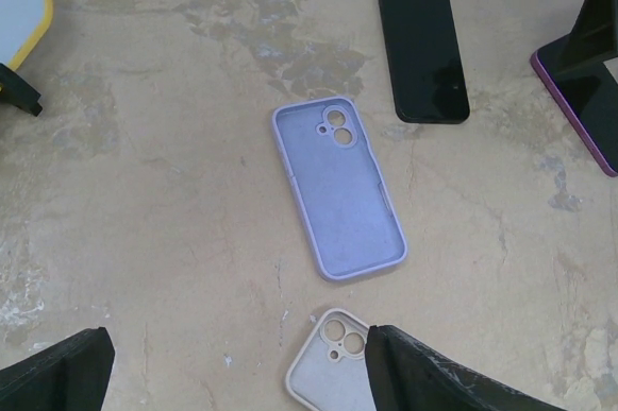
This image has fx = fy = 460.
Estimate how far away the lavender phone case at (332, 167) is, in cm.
38.9
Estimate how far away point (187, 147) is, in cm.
36.1
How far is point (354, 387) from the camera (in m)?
0.34
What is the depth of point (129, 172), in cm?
34.7
